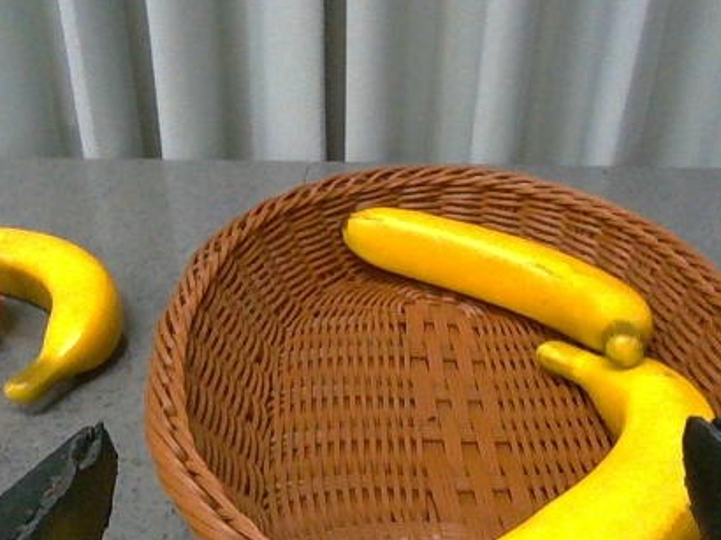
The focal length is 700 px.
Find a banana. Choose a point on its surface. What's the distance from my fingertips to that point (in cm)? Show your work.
Where the fingertips would meet: at (375, 443), depth ≈ 10.0 cm
Banana: at (524, 277), depth ≈ 37.3 cm
Forward = object depth - fingertip depth = 37.3 - 10.0 = 27.3 cm
Right of the fingertips ≈ 10.1 cm
Down from the fingertips ≈ -2.7 cm
Straight-line distance = sqrt(forward^2 + right^2 + down^2) = sqrt(27.3^2 + 10.1^2 + (-2.7)^2) = 29.2 cm
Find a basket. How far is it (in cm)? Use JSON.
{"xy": [357, 423], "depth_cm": 32.5}
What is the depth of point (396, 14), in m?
0.599
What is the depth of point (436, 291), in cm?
42.2
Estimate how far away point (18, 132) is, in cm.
65.9
